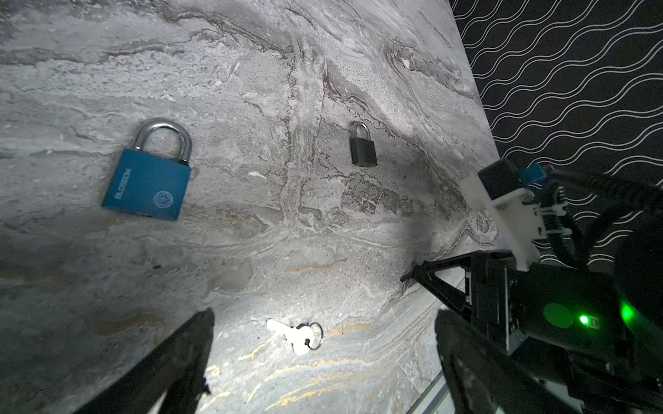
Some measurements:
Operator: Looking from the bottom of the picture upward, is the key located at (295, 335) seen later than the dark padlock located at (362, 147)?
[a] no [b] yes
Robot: a
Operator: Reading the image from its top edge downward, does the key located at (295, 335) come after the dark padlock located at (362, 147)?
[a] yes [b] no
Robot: a
